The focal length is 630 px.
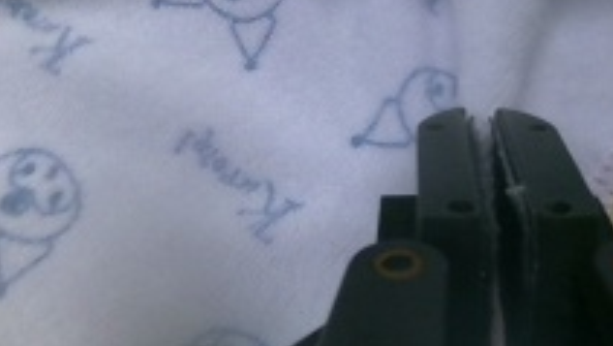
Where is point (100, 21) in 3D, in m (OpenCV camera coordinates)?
(-0.042, -0.032, 0.140)

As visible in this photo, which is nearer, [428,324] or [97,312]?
[428,324]

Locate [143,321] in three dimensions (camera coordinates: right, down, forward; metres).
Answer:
(-0.024, 0.022, 0.103)

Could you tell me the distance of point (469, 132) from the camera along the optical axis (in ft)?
0.31

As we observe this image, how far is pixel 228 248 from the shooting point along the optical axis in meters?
0.11

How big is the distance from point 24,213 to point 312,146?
1.85 inches

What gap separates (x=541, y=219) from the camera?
7.1cm

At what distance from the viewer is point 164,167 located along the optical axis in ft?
0.38

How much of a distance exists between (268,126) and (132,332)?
0.04 metres

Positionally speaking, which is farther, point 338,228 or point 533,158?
point 338,228

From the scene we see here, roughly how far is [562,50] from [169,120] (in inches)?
3.09

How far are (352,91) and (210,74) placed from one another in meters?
0.03

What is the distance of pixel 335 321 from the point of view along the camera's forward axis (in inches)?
2.46

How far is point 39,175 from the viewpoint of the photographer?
116 millimetres

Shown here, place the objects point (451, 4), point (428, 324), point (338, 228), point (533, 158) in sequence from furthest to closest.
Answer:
1. point (451, 4)
2. point (338, 228)
3. point (533, 158)
4. point (428, 324)

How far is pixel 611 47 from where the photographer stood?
0.12m

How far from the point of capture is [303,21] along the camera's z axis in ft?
0.44

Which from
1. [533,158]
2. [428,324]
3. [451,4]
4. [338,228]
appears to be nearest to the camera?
[428,324]

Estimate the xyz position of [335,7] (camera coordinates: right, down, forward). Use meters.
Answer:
(0.006, -0.036, 0.136)

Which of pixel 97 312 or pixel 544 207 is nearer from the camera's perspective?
pixel 544 207

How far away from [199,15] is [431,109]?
5.6cm

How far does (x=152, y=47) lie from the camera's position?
0.13 meters
